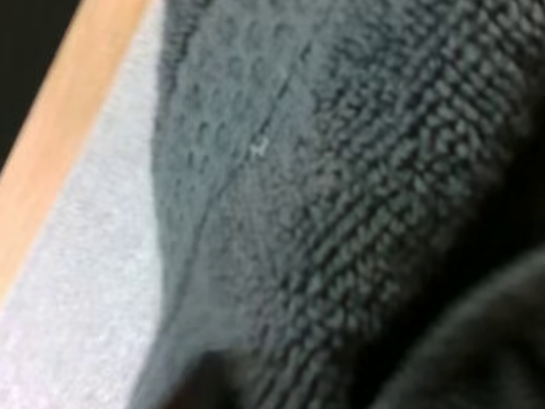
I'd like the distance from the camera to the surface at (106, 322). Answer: That's 246 millimeters.
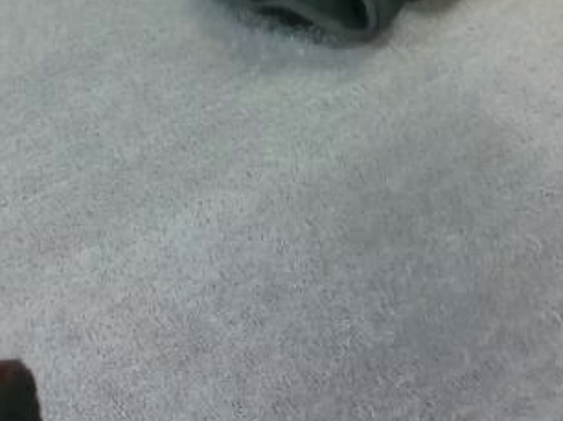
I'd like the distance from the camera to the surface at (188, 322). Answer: That's 498 millimeters.
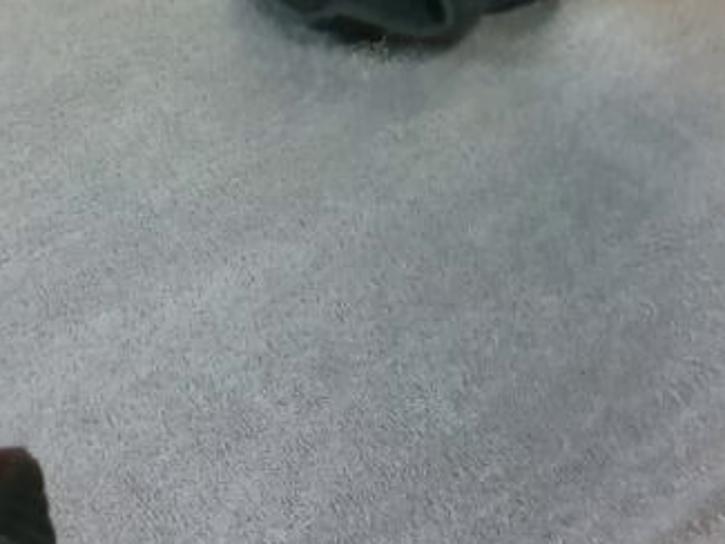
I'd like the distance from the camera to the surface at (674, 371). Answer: That's 523 millimeters.
